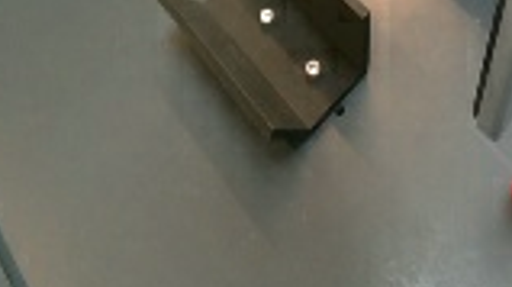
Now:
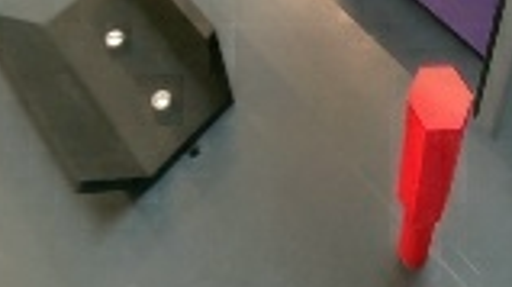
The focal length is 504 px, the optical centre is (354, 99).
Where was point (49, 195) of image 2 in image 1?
[226, 142]
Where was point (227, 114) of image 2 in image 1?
[363, 82]
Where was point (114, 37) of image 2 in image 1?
[266, 14]
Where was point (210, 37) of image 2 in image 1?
[366, 15]
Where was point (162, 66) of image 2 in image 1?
[308, 40]
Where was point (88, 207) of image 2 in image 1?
[259, 153]
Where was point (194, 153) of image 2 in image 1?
[340, 112]
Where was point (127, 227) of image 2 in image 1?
[293, 169]
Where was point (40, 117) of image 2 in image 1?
[232, 78]
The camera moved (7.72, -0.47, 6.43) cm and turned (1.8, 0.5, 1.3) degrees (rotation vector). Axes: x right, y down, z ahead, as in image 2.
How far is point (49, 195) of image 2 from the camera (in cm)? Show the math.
In image 1: (226, 142)
Lens distortion: small, but non-square pixels can throw off triangulation
Depth ≈ 27.0 cm
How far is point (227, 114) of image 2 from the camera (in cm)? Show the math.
In image 1: (363, 82)
Lens distortion: small
With the camera's turn undone = (363, 82) rotated by (-1.8, -0.5, -1.3) degrees = (358, 98)
Shift in x = 358 - 227 = 131 px
Pixels from centre = 358 - 354 = 4 px
Depth = (focal length · move right - pixels from centre · move ahead) / shift = (504 · 7.72 - 4 · 6.43) / 131 = (3890.88 - 25.72) / 131 = 3865.16 / 131 = 29.5 cm
